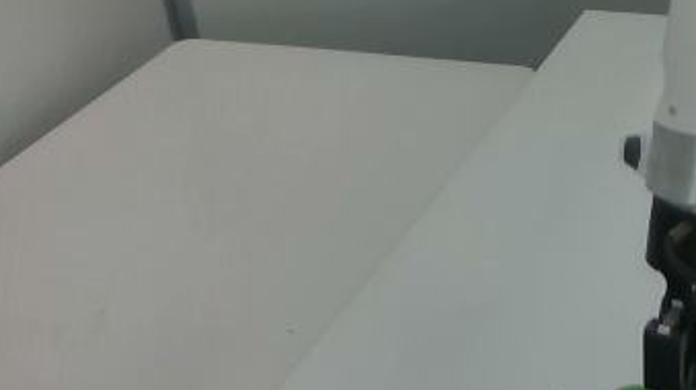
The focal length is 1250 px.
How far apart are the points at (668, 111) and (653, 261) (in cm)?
10.7
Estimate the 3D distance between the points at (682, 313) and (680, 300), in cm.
1.0
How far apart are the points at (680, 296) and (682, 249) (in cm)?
3.4
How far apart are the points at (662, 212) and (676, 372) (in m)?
0.11
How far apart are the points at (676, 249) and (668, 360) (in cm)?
7.7
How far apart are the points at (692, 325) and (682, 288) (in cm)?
3.2
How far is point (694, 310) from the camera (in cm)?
88.2
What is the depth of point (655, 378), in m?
0.89
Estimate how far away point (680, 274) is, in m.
0.87
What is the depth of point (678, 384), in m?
0.89
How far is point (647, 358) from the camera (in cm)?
87.6
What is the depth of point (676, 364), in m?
0.87
